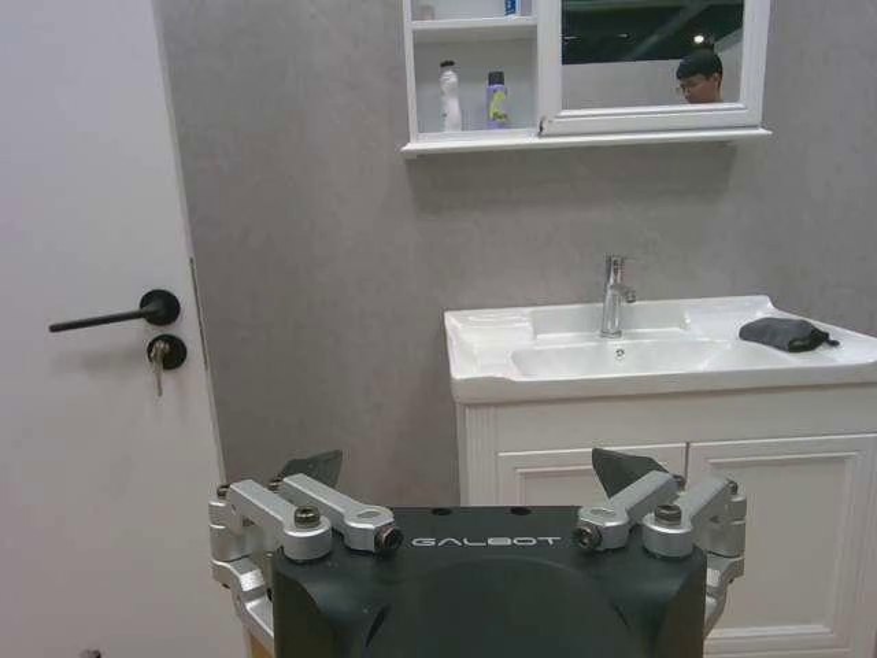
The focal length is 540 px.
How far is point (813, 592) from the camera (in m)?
0.139
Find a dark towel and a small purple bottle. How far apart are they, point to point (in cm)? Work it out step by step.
Dark towel: pixel (787, 335), depth ≈ 13.7 cm
Small purple bottle: pixel (498, 92), depth ≈ 14.6 cm
Difference across the image ≈ 9.8 cm
Depth difference = 14.6 − 13.7 = 0.9 cm
Total distance = √(difference across the image² + depth difference²) = √(9.8² + 0.9²) = 9.8 cm
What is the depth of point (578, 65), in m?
0.147
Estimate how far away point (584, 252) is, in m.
0.158
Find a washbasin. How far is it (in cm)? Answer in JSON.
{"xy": [540, 352], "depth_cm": 15.0}
